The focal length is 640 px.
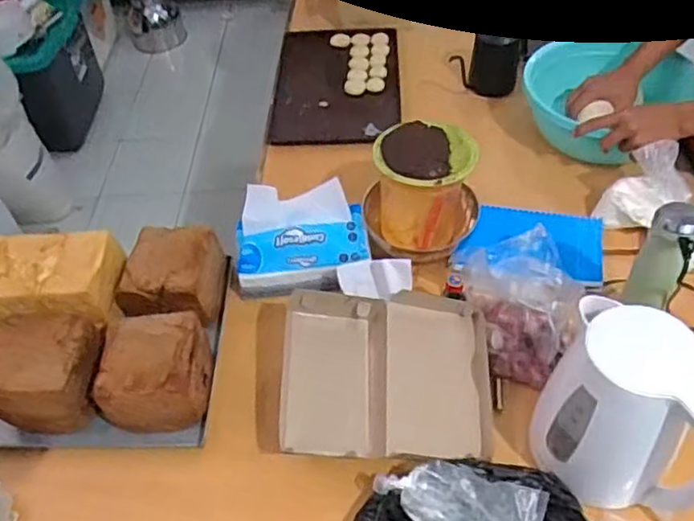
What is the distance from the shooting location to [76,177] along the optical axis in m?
2.166

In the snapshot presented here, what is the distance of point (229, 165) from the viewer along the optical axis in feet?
7.647

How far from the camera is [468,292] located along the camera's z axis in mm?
846

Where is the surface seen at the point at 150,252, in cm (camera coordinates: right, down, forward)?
(-27.0, -1.0, 88.3)

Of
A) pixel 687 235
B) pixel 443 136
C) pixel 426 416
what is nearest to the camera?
pixel 687 235

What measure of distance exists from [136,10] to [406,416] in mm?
2367

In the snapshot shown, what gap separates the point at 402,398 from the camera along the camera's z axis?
776 mm

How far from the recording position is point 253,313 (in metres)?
0.912

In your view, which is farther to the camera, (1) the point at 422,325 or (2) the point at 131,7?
(2) the point at 131,7

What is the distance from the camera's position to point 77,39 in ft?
7.262

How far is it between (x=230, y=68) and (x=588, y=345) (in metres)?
2.208

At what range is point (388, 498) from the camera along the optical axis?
71.2cm

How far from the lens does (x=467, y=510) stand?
688 millimetres

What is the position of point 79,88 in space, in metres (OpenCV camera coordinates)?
(-0.915, -0.591, 2.201)

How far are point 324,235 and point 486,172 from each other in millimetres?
310

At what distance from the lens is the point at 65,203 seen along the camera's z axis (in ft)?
6.800

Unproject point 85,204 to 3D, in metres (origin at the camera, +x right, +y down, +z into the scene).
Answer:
(-0.863, -0.184, 2.120)

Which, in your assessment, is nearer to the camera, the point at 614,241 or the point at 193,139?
the point at 614,241

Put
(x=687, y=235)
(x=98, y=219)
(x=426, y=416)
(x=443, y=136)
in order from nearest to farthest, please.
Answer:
(x=687, y=235) → (x=426, y=416) → (x=443, y=136) → (x=98, y=219)

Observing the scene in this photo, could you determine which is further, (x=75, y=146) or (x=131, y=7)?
(x=131, y=7)

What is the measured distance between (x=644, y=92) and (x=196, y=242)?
0.777 metres

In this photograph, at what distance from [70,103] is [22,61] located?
0.215m

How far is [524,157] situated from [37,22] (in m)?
1.716
